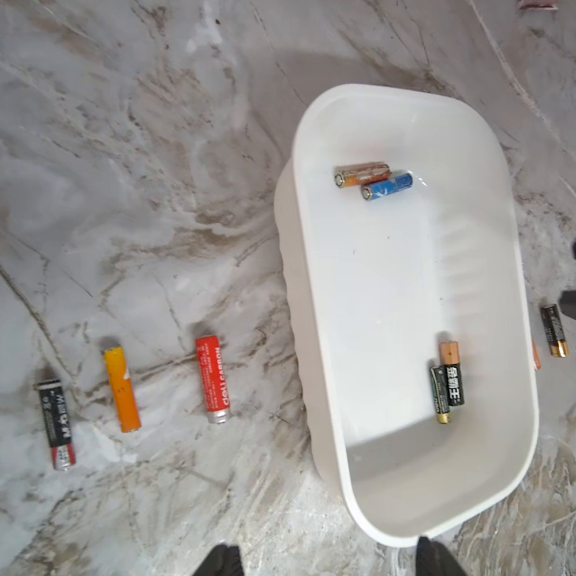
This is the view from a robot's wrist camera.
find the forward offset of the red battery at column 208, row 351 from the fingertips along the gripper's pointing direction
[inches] 5.4 inches
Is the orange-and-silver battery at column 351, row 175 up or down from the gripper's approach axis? up
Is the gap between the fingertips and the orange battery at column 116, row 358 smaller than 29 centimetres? yep
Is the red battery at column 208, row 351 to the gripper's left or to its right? left
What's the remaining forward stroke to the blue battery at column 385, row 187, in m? 0.245 metres
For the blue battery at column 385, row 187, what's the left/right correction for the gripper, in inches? 1.6 inches right
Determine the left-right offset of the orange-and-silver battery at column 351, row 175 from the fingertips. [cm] 1.4 centimetres right
